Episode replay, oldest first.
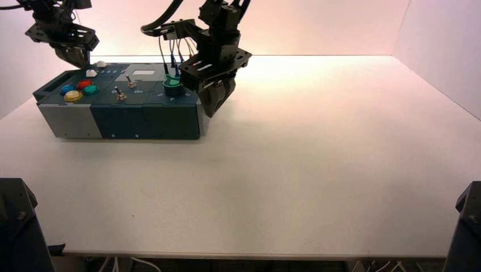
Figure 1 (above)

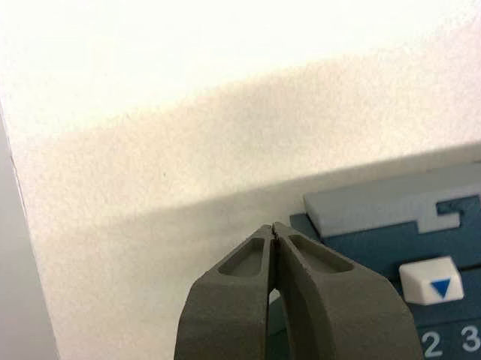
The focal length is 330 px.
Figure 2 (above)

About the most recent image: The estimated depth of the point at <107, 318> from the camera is 232 millimetres.
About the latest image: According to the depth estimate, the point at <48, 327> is 236 millimetres from the camera.
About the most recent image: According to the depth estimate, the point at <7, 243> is 232 millimetres from the camera.
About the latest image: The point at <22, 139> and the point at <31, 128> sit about 11 millimetres from each other.
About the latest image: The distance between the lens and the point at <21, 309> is 235 millimetres.
